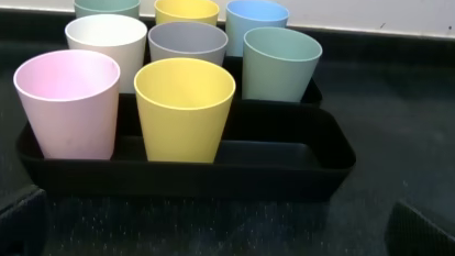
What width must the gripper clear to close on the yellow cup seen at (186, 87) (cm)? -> 6.4 cm
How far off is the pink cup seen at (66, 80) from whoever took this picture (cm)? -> Maybe 28.6 cm.
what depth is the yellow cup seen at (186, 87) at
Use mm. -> Maybe 296 mm.
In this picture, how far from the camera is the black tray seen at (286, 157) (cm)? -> It's 33.1 cm away.
